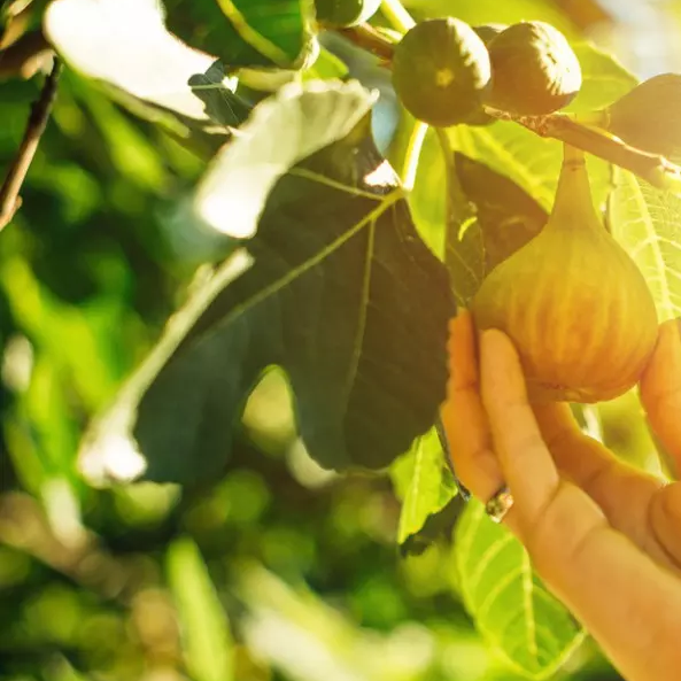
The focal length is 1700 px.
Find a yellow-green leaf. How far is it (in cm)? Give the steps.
Pixel: (510, 597)
Endpoints: (462, 515), (554, 671)
Span in the image = √((554 - 462)² + (671 - 515)²) = 181 px
Actual span ≈ 7.7 cm
Distance = focal length · actual span / span in the image = 1700 · 7.7 / 181 = 72.3 cm
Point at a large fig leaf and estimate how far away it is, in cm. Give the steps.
Pixel: (301, 324)
Endpoints: (91, 476), (415, 234)
Span in the image = √((415 - 91)² + (476 - 234)²) = 404 px
Actual span ≈ 12.2 cm
Distance = focal length · actual span / span in the image = 1700 · 12.2 / 404 = 51.3 cm
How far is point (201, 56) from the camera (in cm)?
50.9
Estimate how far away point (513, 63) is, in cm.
51.4
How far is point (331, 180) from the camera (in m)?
0.509
